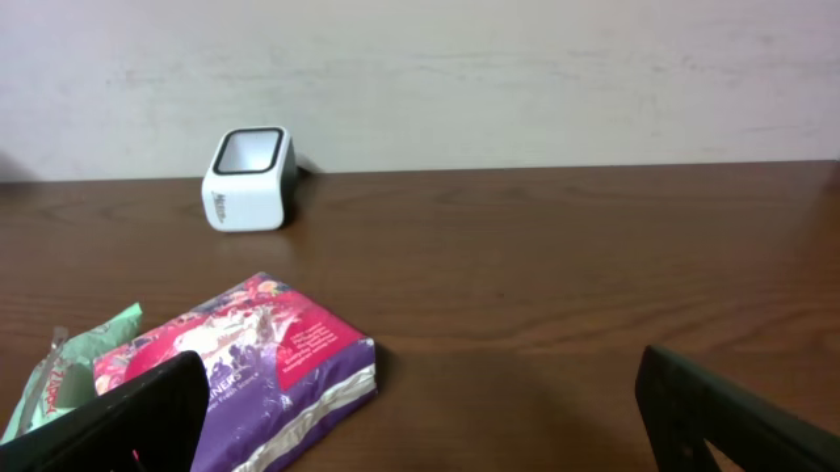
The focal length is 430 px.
The teal packet seen at x=59, y=388 lies to the gripper's left.
Judging by eye, the teal packet seen at x=59, y=388 is ten inches from the camera.
